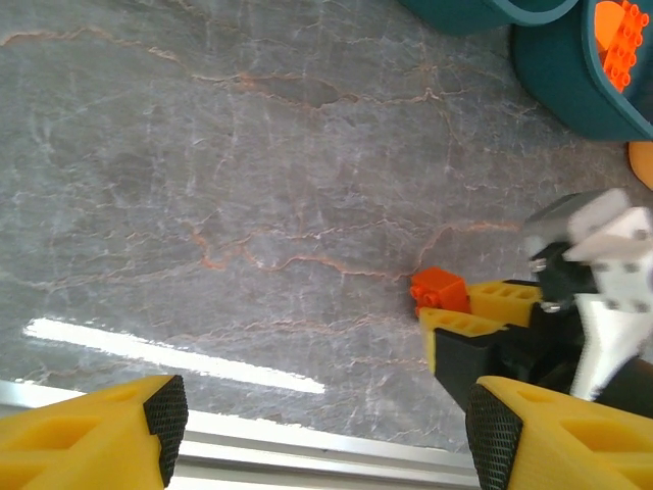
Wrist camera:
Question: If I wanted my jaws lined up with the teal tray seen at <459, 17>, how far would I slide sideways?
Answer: 8cm right

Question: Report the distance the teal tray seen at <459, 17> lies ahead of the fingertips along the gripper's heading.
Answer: 20cm

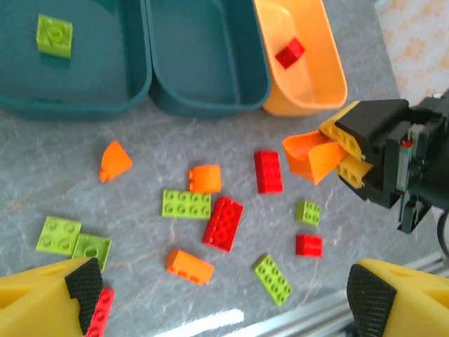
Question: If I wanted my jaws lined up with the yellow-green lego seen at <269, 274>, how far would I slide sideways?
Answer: 6cm right

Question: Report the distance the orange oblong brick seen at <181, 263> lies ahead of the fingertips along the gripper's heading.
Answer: 16cm

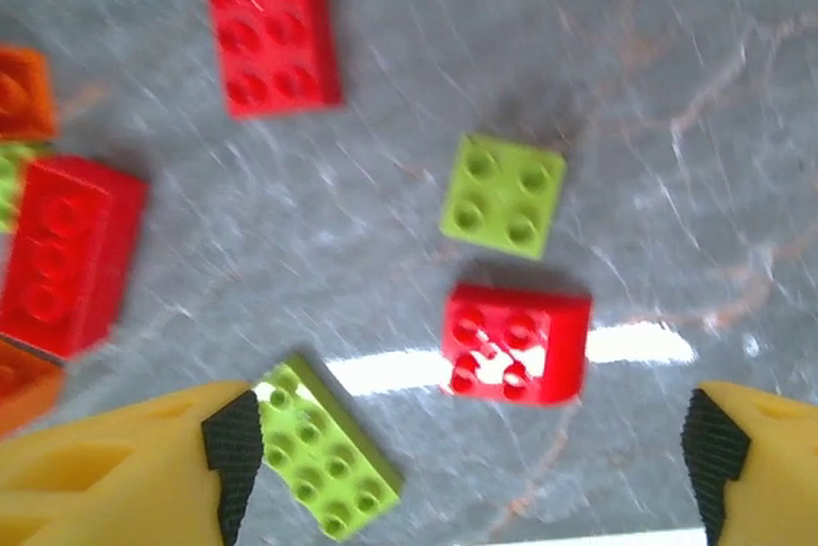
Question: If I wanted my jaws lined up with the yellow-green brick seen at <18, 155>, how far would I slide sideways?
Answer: 16cm left

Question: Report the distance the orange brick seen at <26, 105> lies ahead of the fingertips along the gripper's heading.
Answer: 12cm

